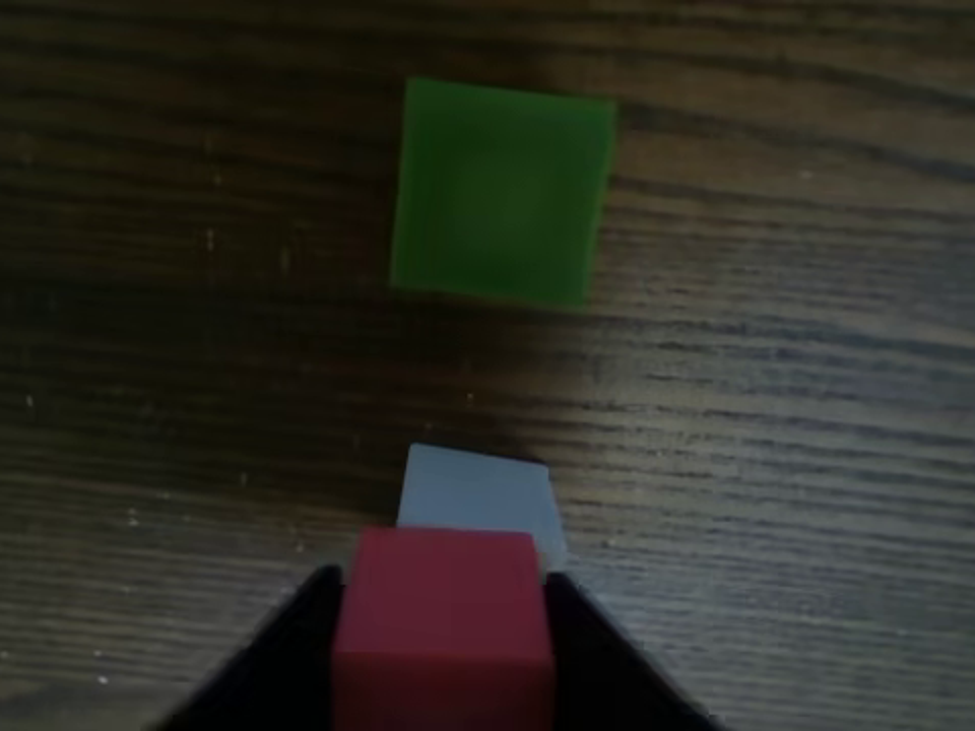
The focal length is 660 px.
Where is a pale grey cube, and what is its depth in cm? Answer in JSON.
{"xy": [482, 498], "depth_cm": 11.1}
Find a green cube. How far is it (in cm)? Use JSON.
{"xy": [502, 191], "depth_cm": 8.2}
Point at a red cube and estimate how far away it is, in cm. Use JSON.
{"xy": [437, 608], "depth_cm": 8.0}
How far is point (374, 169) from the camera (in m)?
0.109
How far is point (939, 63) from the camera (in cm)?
10.2
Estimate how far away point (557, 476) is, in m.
0.124
